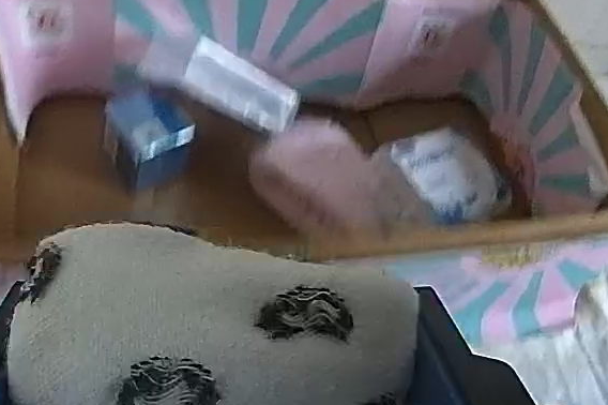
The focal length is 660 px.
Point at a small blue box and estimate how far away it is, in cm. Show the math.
Location: (150, 134)
Edge pixels: (123, 93), (173, 177)
Apparent size = sqrt((173 - 123)^2 + (177 - 93)^2) = 98 px
Real size: about 5.9 cm
Distance from the camera = focal length * real size / apparent size = 660 * 5.9 / 98 = 39.7 cm
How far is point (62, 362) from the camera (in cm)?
9.3
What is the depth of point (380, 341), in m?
0.102
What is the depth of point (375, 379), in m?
0.101
